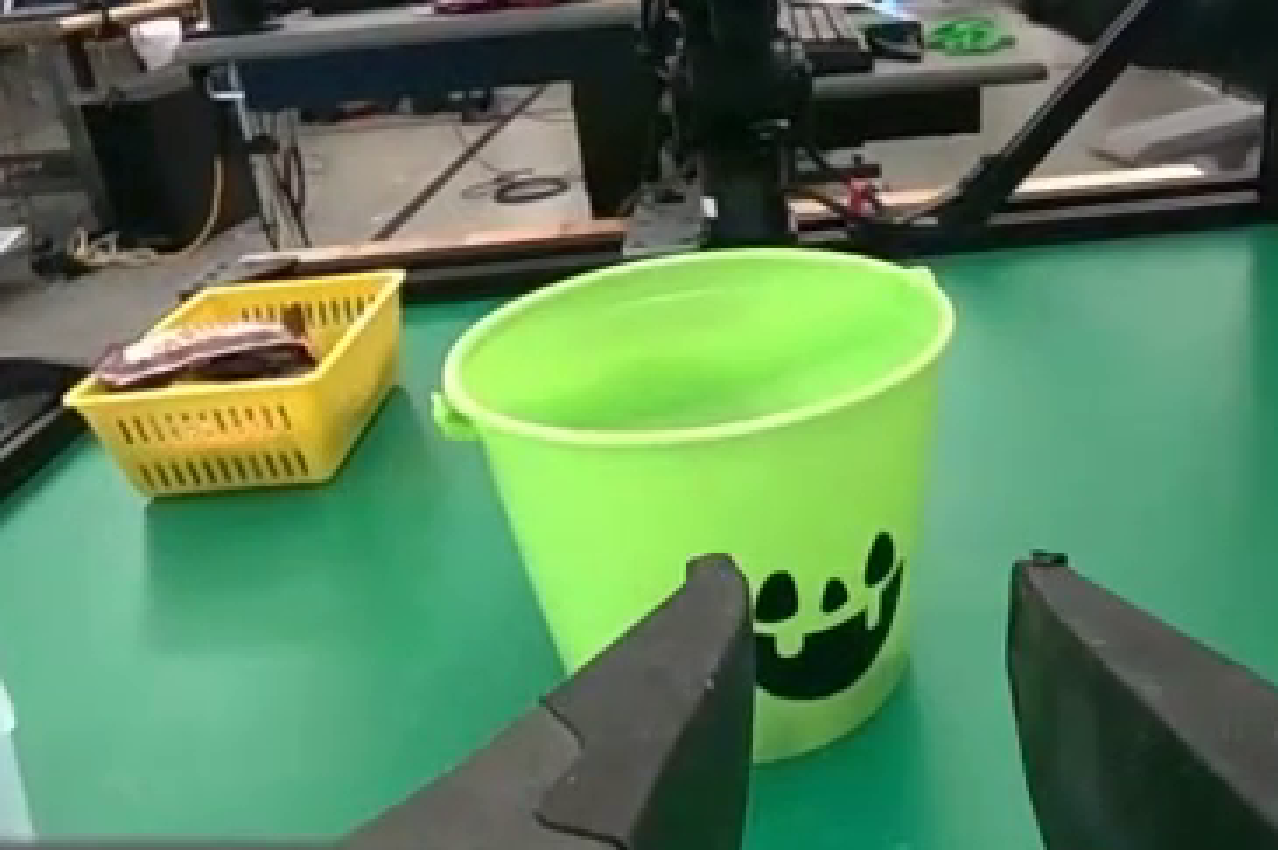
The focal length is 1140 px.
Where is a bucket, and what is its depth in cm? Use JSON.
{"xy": [695, 480], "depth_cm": 27.6}
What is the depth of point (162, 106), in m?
4.132
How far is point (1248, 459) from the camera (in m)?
0.466
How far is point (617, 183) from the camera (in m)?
1.081
